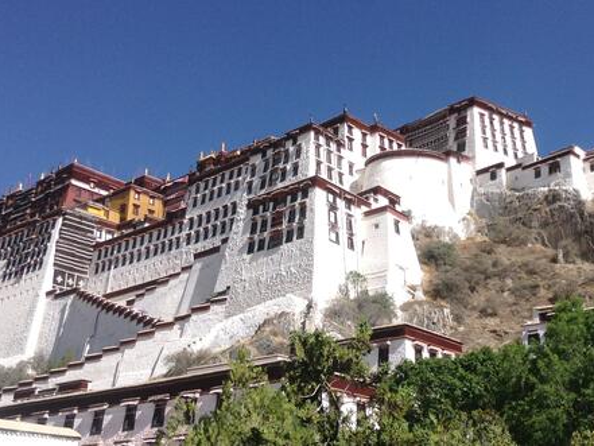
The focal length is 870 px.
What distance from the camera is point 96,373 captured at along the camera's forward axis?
169 ft

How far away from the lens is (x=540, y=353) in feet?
87.1

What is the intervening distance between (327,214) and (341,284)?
14.6 feet

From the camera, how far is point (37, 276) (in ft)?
222

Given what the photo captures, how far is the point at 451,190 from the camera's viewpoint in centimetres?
6247

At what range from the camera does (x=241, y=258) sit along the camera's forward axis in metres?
54.0

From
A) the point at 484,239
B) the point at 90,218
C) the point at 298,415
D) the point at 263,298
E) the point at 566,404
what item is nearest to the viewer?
the point at 298,415

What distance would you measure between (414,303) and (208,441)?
111 feet

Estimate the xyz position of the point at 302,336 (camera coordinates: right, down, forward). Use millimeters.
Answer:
(103, 2092, 16093)

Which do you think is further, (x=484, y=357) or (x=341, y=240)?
(x=341, y=240)

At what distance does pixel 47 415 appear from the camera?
36683mm

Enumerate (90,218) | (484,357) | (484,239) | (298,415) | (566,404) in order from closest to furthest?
(298,415) < (566,404) < (484,357) < (484,239) < (90,218)

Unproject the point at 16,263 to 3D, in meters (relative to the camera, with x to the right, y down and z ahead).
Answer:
(-21.89, 3.17, 70.10)

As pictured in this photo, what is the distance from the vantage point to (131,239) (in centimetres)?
6860

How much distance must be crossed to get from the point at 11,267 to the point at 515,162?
134 feet

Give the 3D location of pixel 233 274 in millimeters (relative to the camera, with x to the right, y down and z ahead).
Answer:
(-3854, 3135, 53655)

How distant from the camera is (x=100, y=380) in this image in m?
50.8

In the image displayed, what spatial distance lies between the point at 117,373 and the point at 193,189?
20121mm

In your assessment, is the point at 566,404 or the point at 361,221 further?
the point at 361,221

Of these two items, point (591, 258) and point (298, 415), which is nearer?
point (298, 415)

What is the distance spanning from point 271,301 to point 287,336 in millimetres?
5184

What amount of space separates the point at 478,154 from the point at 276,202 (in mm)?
20773

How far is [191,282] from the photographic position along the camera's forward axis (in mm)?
58647
